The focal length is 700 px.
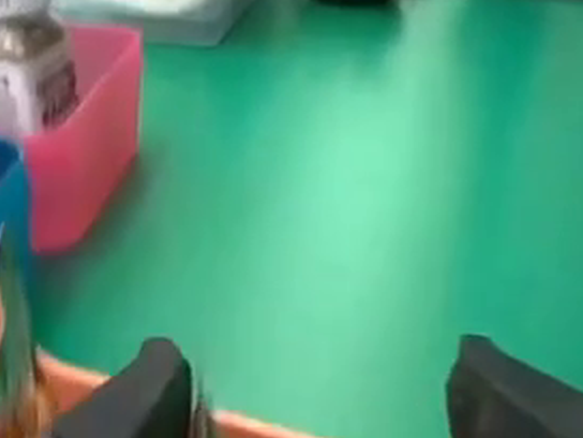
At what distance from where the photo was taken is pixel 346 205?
15.20 inches

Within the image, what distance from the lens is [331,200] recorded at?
38.8 centimetres

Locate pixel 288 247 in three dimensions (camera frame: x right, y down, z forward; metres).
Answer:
(-0.002, 0.015, 0.355)

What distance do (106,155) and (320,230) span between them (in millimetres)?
120

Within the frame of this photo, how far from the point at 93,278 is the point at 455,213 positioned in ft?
0.631

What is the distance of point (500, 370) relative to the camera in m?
0.091

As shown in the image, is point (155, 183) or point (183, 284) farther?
point (155, 183)

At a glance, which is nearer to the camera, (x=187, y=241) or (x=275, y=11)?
(x=187, y=241)

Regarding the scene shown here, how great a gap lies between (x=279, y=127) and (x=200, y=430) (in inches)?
14.75

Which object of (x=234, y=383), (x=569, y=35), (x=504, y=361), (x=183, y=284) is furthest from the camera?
(x=569, y=35)

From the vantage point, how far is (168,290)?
329 mm

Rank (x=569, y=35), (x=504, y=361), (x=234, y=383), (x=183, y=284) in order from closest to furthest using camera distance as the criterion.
(x=504, y=361) → (x=234, y=383) → (x=183, y=284) → (x=569, y=35)

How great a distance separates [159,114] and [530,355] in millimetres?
293

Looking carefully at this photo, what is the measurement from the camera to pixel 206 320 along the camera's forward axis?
311 millimetres

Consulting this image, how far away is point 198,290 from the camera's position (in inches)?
12.92

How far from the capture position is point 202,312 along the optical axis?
1.039 feet

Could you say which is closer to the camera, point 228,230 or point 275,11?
point 228,230

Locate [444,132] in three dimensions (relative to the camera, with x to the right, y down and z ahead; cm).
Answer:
(9.7, -5.5, 45.4)

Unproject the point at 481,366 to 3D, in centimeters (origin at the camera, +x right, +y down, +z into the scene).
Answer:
(2.5, 2.0, 9.3)

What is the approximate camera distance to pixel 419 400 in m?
0.273

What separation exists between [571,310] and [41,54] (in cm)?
27.9

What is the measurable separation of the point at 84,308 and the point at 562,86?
1.215 feet

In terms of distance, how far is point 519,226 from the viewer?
369 millimetres
